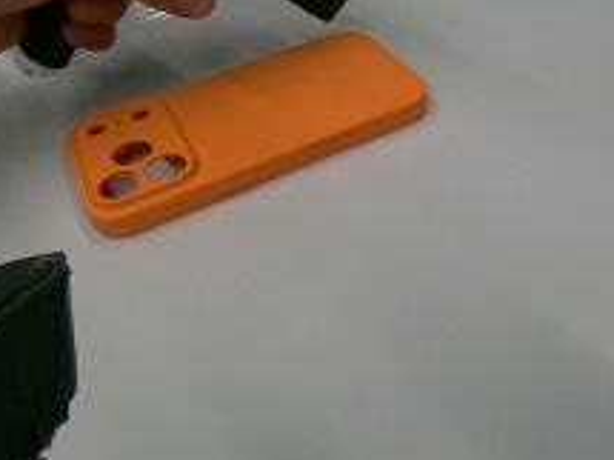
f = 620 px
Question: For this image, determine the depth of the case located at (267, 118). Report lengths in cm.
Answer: 26.8 centimeters

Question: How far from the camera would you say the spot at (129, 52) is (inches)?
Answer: 13.7 inches

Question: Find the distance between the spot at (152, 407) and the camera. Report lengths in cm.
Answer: 19.1 centimeters

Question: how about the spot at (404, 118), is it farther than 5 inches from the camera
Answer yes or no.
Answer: yes

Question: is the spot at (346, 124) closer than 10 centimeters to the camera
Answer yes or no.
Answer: no

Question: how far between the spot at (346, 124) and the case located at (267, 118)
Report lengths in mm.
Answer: 35 millimeters

